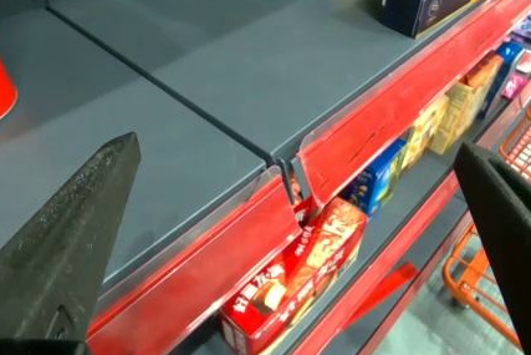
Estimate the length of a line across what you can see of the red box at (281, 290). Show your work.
Physical size: about 25.1 cm
Opposite edges: (233, 345), (356, 208)
Size in the image = sqrt((356 - 233)^2 + (345 - 208)^2) = 184 px
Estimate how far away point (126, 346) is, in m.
0.184
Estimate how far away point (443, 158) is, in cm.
84.8
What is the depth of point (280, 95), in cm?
27.9
